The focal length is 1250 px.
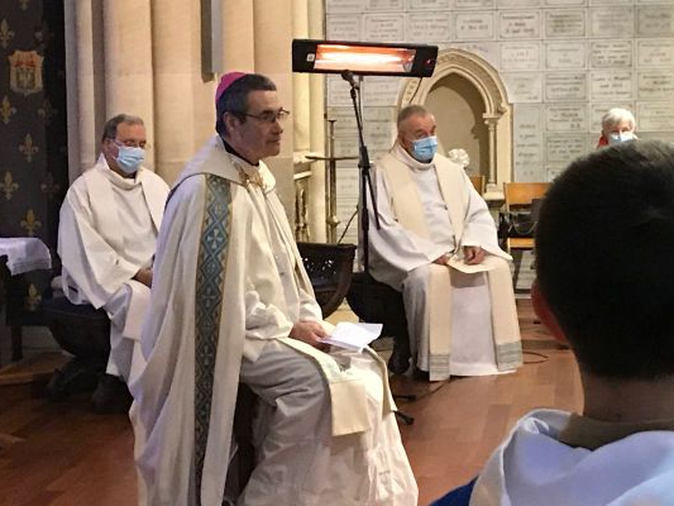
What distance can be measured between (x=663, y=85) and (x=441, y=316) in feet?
16.4

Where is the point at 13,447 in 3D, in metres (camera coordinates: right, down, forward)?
(-1.37, 0.82, 5.27)

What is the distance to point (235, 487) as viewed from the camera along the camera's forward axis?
4.05m

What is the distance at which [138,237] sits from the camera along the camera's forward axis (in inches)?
244

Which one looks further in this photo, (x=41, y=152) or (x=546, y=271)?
(x=41, y=152)

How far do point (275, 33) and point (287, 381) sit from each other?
4.23 m

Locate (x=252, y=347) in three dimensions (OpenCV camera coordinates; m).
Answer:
(-0.27, 0.29, 3.91)

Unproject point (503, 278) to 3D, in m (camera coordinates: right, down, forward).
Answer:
(0.94, 0.15, 7.03)

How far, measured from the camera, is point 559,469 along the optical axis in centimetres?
97

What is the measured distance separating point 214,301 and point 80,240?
7.76 ft

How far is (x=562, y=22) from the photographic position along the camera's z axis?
36.2 feet

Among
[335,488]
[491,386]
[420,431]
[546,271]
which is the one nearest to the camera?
[546,271]

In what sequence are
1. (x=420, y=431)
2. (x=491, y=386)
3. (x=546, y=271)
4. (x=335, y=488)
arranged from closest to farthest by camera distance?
(x=546, y=271) → (x=335, y=488) → (x=420, y=431) → (x=491, y=386)

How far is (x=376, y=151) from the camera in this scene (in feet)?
36.9

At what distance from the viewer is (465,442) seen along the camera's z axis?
5.26m

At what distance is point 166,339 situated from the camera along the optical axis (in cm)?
388

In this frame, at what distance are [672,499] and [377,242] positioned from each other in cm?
614

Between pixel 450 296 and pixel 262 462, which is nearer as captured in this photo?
pixel 262 462

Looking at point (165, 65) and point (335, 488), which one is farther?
point (165, 65)

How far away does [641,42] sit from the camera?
35.9 feet

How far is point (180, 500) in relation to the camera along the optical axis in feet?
12.5

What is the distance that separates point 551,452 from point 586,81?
34.0 feet

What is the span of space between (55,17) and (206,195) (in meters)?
3.42
